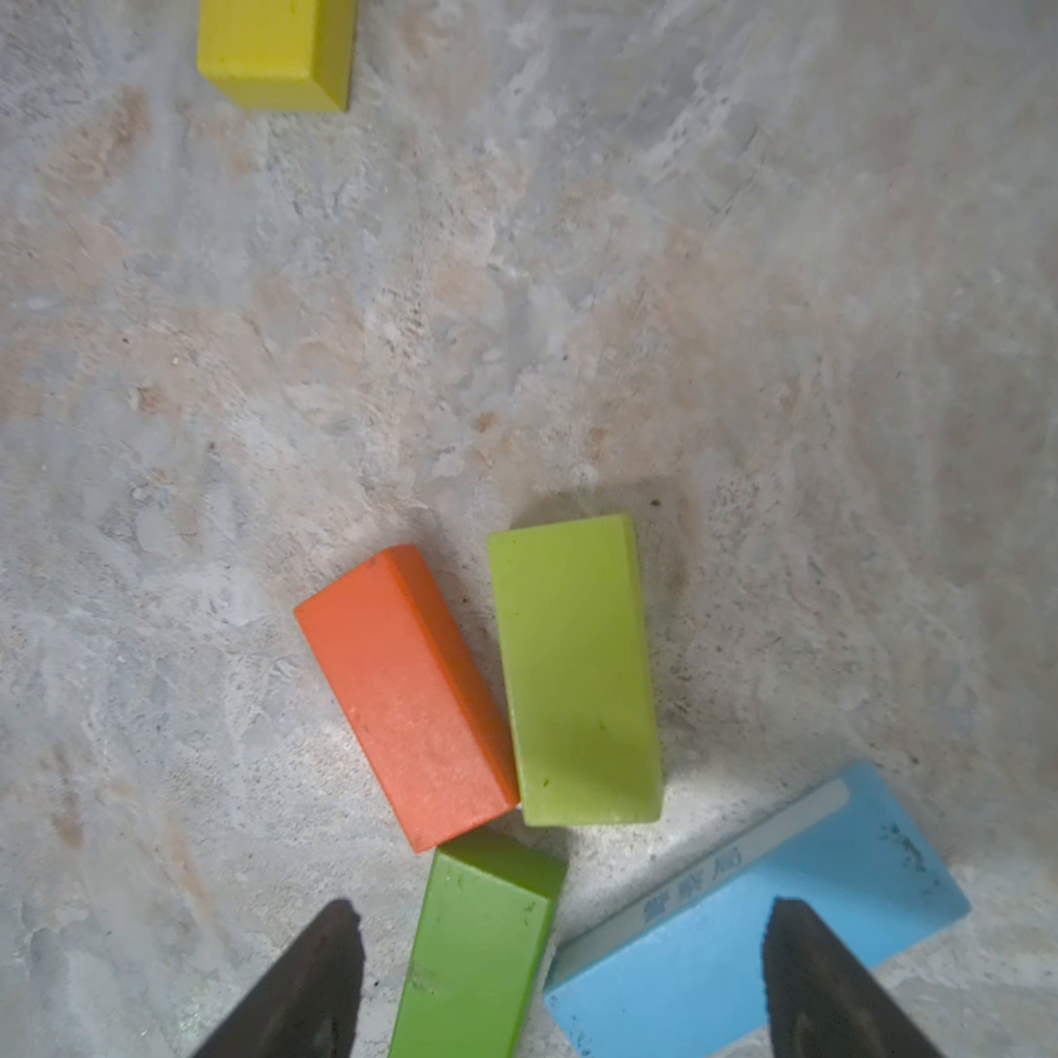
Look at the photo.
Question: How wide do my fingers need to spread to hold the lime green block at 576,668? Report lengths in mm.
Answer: I'd put it at 31 mm.

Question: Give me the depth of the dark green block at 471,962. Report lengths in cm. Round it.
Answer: Looks like 14 cm.

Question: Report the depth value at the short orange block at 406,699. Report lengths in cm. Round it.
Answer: Estimated at 14 cm.

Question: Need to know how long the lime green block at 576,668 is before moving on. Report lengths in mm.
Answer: I'd guess 61 mm.

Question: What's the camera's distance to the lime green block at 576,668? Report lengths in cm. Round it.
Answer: 13 cm from the camera.

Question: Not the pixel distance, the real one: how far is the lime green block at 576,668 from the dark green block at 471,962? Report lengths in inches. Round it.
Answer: Best guess: 3 in.

